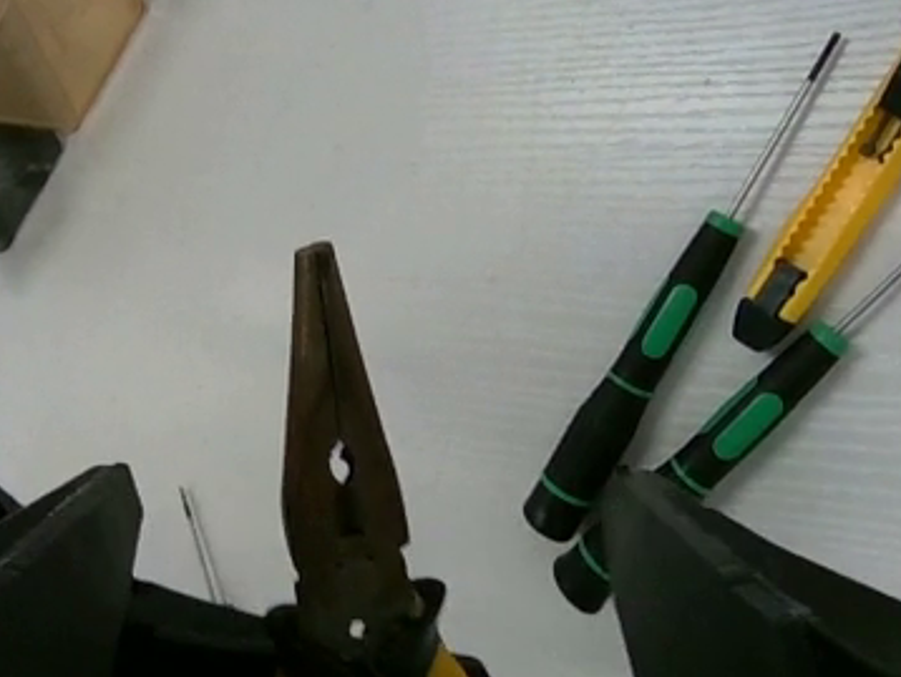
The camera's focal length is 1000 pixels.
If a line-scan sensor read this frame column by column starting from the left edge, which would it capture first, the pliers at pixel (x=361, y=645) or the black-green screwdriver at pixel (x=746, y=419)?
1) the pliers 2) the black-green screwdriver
1) the pliers
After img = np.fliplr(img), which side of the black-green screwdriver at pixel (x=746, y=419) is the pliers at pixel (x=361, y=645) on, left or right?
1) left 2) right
2) right
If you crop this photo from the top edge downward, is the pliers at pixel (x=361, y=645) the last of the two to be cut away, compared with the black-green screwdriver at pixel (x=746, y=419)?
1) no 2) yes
2) yes
